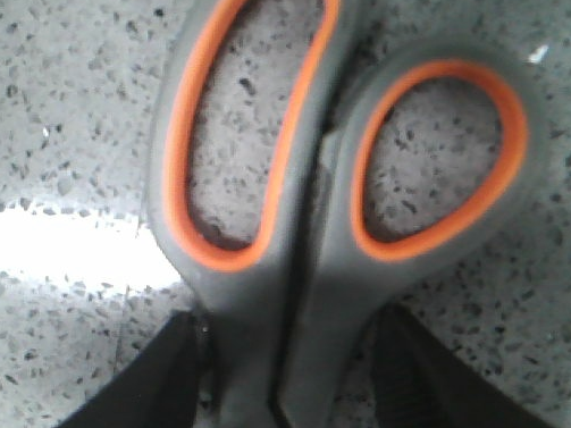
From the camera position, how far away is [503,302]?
12.5 cm

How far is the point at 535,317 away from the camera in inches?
4.93

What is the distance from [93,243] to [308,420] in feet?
0.20

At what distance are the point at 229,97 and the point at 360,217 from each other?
0.128 ft

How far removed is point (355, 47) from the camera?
118 mm

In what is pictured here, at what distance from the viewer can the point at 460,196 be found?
12.2 centimetres

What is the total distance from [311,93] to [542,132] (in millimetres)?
48

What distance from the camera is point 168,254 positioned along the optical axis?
0.12 metres

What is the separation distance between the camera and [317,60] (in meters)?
0.11

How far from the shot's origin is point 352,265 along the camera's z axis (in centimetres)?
11.5

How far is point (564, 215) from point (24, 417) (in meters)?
0.13

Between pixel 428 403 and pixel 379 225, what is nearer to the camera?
pixel 428 403

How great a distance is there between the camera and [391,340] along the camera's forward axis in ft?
0.33

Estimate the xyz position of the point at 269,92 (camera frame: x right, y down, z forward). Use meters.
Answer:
(-0.003, -0.027, 0.121)

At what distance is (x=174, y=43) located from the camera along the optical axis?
121 millimetres

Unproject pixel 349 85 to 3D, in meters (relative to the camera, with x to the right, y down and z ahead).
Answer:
(0.014, -0.028, 0.119)

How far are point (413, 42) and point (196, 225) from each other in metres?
0.06

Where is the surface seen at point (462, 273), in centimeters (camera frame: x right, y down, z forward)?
(3.9, 1.3, 12.4)

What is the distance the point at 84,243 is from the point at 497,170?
0.304 feet

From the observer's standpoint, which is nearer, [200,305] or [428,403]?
[428,403]
